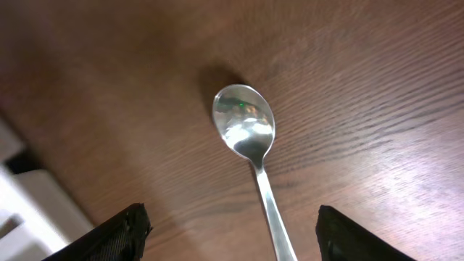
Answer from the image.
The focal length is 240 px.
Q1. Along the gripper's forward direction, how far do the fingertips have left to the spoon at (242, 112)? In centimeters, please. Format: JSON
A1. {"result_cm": 9.0}

